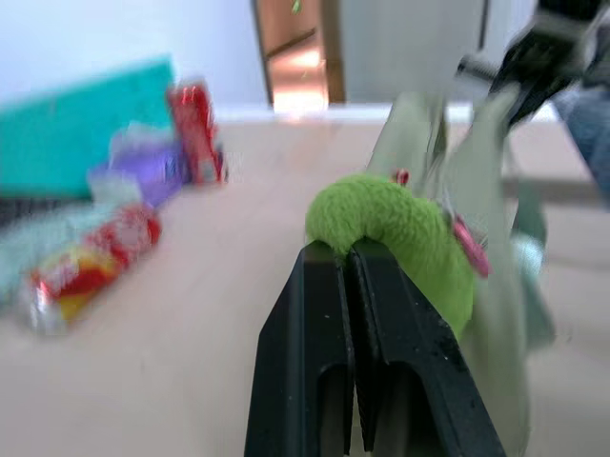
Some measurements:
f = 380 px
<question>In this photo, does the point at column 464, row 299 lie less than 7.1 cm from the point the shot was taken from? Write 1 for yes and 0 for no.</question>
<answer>0</answer>
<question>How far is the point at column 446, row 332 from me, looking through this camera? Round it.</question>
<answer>About 6 cm</answer>
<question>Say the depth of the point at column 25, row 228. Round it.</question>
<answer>About 43 cm</answer>
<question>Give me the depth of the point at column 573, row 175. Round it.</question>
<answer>About 46 cm</answer>
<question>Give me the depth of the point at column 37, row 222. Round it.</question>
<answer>About 45 cm</answer>
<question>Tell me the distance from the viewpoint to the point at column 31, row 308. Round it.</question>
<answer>About 30 cm</answer>
